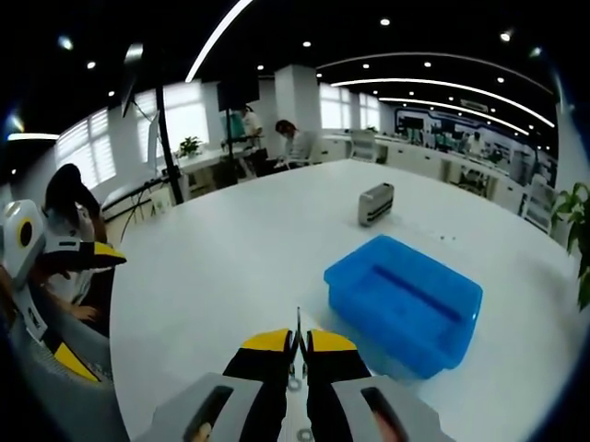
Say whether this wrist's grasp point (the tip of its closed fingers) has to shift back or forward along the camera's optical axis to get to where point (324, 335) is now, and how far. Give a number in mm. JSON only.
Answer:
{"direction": "back", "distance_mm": 30}

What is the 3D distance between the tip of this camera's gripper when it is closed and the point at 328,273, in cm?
8.4

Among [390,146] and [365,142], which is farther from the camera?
[365,142]

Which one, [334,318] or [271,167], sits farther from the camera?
[271,167]

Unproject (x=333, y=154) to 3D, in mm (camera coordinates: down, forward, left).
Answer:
(-1434, 3181, -628)

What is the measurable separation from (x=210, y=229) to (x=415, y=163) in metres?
2.556

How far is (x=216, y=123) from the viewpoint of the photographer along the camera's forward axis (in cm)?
367.0

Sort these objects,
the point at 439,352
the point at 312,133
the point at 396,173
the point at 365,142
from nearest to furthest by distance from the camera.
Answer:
the point at 439,352 → the point at 396,173 → the point at 312,133 → the point at 365,142

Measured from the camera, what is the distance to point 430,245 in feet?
1.006

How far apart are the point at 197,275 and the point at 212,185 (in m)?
2.577

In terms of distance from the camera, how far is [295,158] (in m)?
2.155

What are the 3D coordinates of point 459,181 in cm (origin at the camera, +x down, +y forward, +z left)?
(-117.5, 303.5, -353.6)

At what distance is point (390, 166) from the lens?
2372 millimetres

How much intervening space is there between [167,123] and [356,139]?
3796mm

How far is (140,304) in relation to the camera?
0.714ft

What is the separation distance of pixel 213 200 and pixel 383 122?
6624mm

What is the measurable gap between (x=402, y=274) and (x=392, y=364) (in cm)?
12.6

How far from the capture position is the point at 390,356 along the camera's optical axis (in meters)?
0.154

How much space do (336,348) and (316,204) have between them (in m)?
0.426

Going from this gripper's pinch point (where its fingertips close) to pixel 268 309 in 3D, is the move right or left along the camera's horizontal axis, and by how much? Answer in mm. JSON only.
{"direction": "left", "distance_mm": 39}

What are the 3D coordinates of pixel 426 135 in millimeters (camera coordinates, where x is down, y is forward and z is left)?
(-2706, 3908, -3487)

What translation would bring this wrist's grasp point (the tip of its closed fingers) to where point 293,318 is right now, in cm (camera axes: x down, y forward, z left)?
(3.4, 8.6, 0.9)

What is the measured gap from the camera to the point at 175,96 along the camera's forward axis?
2.749 m

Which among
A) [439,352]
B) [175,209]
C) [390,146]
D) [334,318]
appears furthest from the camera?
[390,146]

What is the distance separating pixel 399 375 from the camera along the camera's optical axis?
0.440ft

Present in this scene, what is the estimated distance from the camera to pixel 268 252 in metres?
0.323

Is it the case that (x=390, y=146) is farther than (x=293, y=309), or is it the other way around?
(x=390, y=146)
